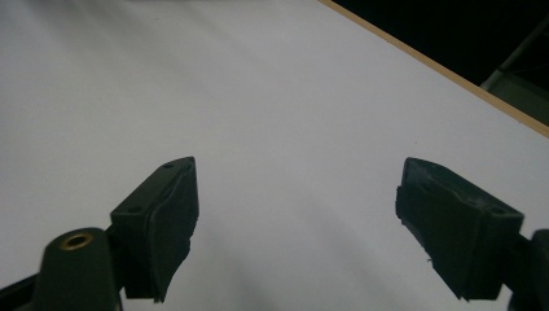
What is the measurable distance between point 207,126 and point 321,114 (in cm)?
10.3

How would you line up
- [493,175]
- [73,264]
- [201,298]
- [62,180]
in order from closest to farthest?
[73,264]
[201,298]
[62,180]
[493,175]

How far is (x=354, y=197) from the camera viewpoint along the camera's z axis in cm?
19.3

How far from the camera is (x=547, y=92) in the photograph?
1.283 m

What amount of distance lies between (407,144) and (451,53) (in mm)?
1651

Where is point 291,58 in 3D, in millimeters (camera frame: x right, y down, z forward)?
(21, -107, 310)

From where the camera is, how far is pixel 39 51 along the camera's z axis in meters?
0.221

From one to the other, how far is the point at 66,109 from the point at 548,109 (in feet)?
5.933

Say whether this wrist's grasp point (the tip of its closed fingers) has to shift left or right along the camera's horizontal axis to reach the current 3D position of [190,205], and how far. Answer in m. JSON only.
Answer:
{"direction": "left", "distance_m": 0.034}

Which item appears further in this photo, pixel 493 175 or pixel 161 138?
pixel 493 175

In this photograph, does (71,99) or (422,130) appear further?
(422,130)

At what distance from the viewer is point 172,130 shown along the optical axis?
0.645 feet

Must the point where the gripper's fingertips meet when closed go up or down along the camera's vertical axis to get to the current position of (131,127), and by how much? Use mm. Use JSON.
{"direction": "up", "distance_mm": 28}

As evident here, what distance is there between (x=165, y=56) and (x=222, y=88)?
66 mm

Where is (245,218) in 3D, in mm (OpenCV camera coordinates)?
(-16, 36, 163)

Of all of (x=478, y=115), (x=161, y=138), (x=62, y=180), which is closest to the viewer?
(x=62, y=180)

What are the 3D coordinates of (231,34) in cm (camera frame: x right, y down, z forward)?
(-4.8, -13.8, 31.7)

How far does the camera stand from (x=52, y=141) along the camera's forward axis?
0.550 ft

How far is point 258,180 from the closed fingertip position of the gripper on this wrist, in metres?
0.074

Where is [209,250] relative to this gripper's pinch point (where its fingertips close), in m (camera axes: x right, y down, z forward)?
(-0.042, 0.041, 0.033)

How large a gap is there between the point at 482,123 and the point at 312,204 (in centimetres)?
25.3

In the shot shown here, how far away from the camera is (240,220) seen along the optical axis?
0.161m

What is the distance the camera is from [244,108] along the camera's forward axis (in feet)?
0.760

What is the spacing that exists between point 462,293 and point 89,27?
32.8 cm

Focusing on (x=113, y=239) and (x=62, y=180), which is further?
(x=62, y=180)

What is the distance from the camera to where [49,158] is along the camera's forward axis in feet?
0.524

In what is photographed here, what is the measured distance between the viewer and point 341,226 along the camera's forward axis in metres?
0.174
